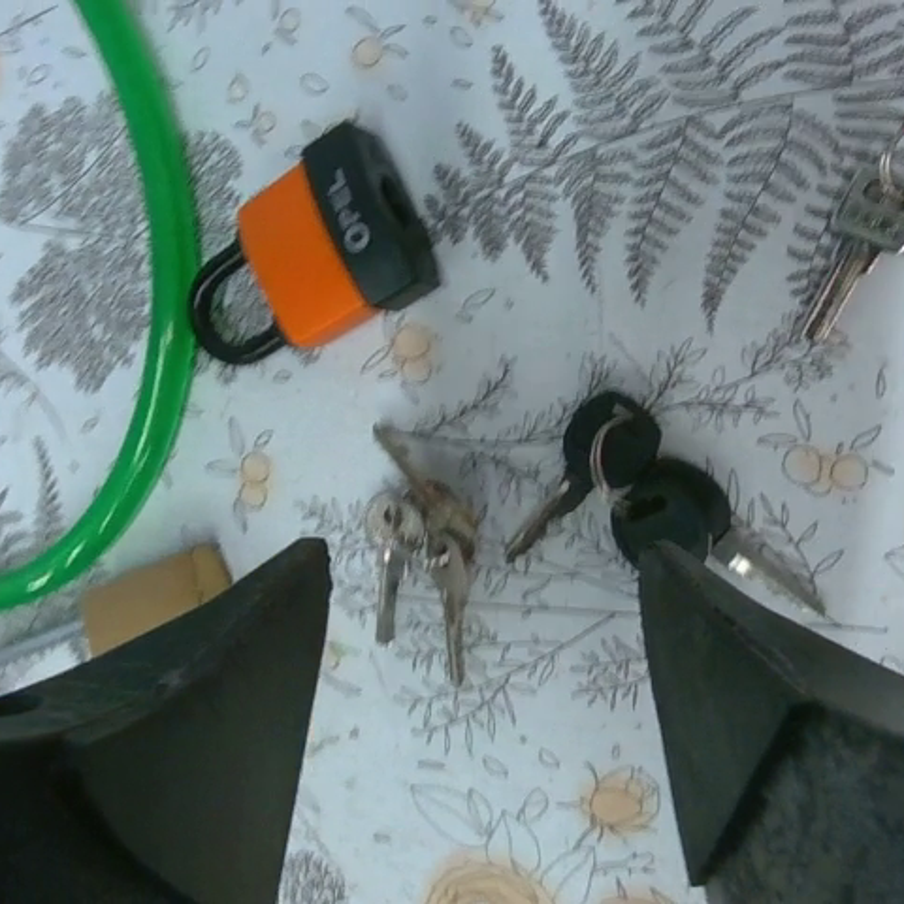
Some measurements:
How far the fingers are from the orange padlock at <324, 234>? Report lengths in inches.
3.9 inches.

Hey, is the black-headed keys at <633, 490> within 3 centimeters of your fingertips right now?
Nope.

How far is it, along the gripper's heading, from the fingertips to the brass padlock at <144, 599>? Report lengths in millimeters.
38 millimeters.

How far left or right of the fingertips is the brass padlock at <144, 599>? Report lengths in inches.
3.9 inches left.

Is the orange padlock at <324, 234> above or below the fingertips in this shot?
Above.

